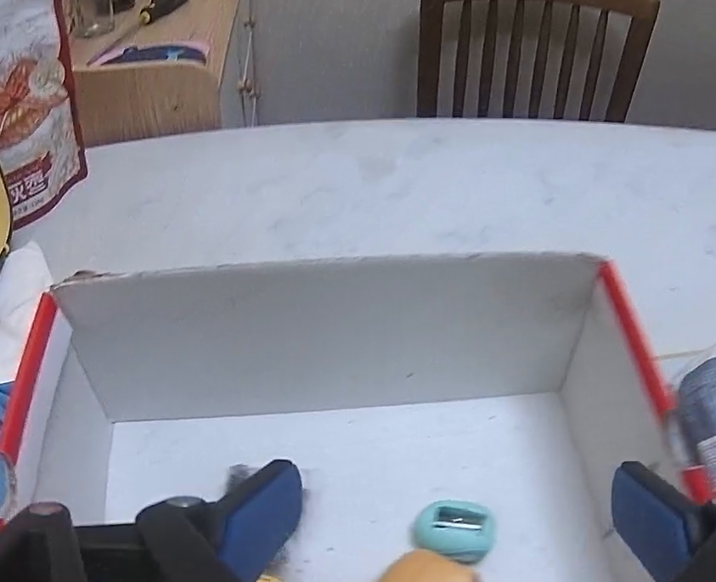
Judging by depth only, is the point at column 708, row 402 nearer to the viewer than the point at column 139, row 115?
yes
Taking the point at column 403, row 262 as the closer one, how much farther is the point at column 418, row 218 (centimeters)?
19.8 cm.
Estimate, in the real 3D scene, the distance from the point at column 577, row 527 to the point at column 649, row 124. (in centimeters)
Approximately 130.2 cm.
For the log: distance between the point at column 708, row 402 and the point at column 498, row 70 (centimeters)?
Roughly 95.8 cm.
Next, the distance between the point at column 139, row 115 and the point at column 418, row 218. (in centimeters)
30.1 cm or so.
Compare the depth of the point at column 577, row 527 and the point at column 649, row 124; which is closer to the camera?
The point at column 577, row 527 is nearer.
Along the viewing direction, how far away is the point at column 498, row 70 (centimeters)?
It's 114.6 cm away.
